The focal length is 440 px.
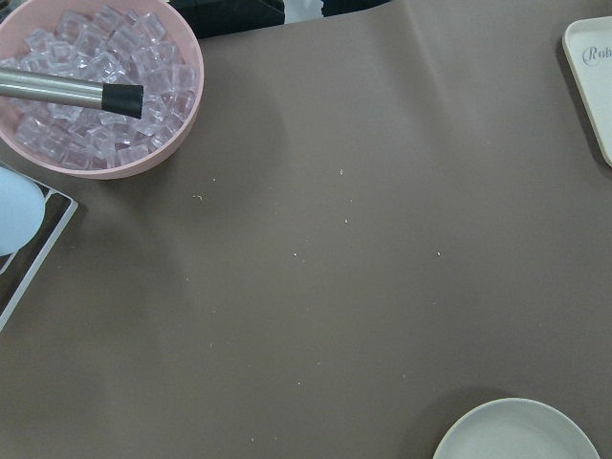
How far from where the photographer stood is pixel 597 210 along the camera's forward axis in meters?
0.547

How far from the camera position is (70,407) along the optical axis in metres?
0.435

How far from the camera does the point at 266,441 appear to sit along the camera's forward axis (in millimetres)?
449

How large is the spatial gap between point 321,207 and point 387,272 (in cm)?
10.4

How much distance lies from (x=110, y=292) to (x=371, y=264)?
11.06 inches

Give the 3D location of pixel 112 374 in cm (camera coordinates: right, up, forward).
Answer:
(-19.5, -14.3, 44.6)

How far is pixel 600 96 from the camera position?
58.0 cm

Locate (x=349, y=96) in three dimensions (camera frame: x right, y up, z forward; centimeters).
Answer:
(5.2, 16.5, 54.1)

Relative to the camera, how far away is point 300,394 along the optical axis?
18.18 inches

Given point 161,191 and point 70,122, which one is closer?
point 70,122

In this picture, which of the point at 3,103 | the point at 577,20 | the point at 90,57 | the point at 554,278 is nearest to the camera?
the point at 3,103

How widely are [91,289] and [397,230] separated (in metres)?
0.337

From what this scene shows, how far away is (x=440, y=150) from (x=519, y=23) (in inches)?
8.85

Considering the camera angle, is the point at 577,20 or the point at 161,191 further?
the point at 577,20

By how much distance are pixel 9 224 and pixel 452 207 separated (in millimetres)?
447

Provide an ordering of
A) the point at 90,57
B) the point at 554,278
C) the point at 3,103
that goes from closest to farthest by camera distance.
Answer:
the point at 3,103 < the point at 90,57 < the point at 554,278

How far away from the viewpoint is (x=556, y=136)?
563mm

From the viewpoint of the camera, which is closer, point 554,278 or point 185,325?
point 185,325

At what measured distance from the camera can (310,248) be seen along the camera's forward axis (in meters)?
0.496

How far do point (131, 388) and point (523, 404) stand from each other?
15.92 inches

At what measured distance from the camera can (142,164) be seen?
0.404 m

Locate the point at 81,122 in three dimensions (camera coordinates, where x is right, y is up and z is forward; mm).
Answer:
(-222, 108, 440)

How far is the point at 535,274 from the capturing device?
0.520 meters
